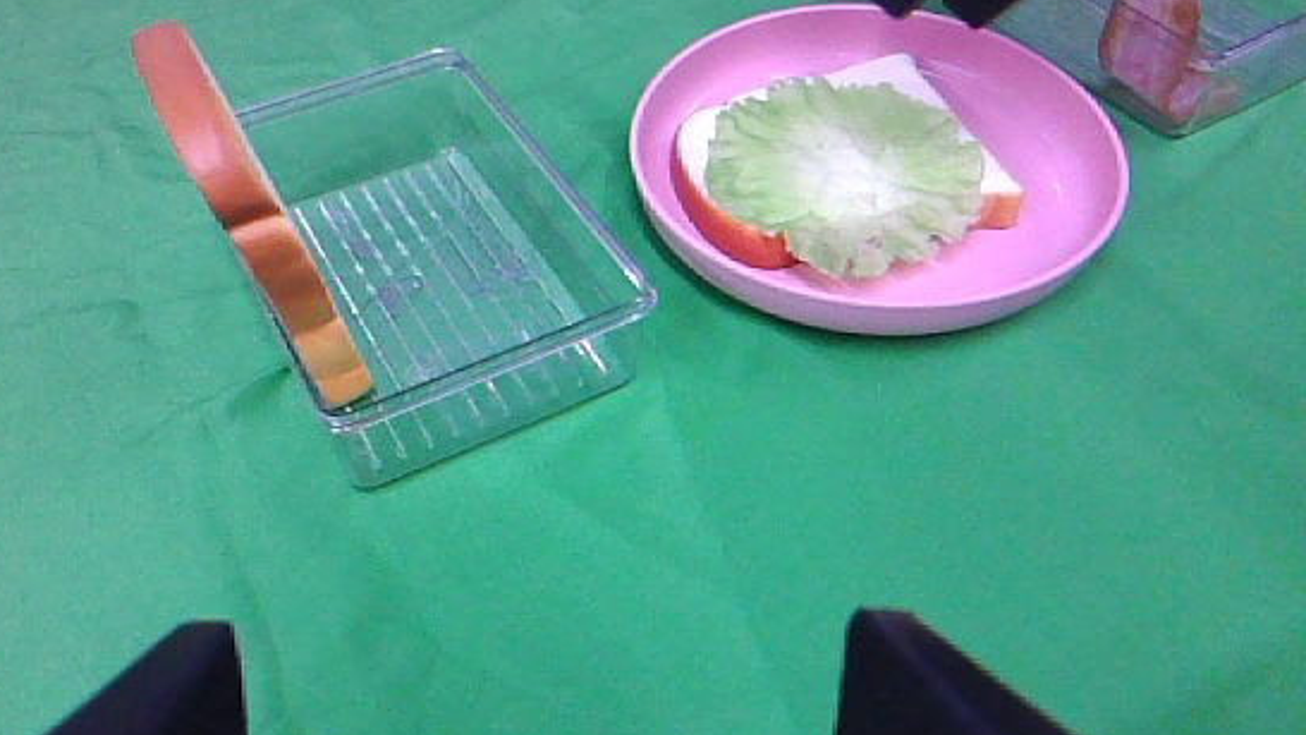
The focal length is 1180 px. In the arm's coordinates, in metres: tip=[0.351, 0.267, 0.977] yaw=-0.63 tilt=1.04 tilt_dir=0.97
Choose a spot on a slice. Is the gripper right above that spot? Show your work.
Slice: pixel (740, 238)
Where the gripper would land: below the image
Offset right in the image: about 0.081 m
Offset up in the image: about 0.305 m
Image right, in the arm's axes = (cos(yaw), sin(yaw)) = (cos(-0.63), sin(-0.63)) = (0.808, -0.589)
Image up, in the arm's axes = (-sin(yaw), cos(yaw)) = (0.589, 0.808)
Move = offset right * image right + offset up * image up = 0.081 * (0.808, -0.589) + 0.305 * (0.589, 0.808) = (0.245, 0.199) m
Goal = tip + move = (0.351, 0.267) + (0.245, 0.199) = (0.596, 0.466) m
Length of the move = sqrt(0.245^2 + 0.199^2) = 0.316 m
Lined up (within 0.02 m)? 0.316 >= 0.02, so no
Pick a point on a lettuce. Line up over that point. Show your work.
Lettuce: pixel (857, 171)
Where the gripper would land: below the image
Offset right in the image: about 0.134 m
Offset up in the image: about 0.340 m
Image right, in the arm's axes = (cos(yaw), sin(yaw)) = (cos(-0.63), sin(-0.63)) = (0.808, -0.589)
Image up, in the arm's axes = (-sin(yaw), cos(yaw)) = (0.589, 0.808)
Move = offset right * image right + offset up * image up = 0.134 * (0.808, -0.589) + 0.340 * (0.589, 0.808) = (0.309, 0.196) m
Goal = tip + move = (0.351, 0.267) + (0.309, 0.196) = (0.660, 0.463) m
Length of the move = sqrt(0.309^2 + 0.196^2) = 0.366 m
Already lined up (within 0.02 m)? 0.366 >= 0.02, so no
